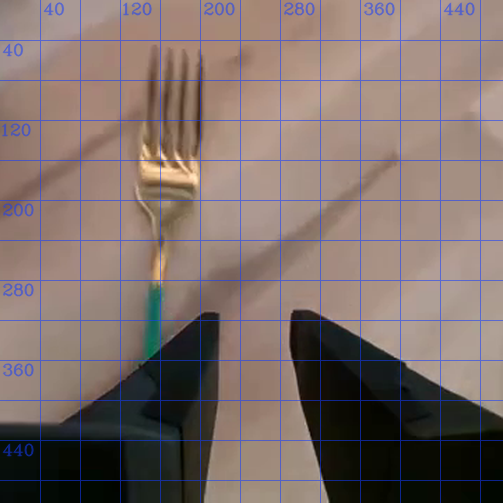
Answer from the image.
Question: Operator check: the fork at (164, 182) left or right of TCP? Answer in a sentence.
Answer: In this image, the fork at (164, 182) sits on the gripper's left.

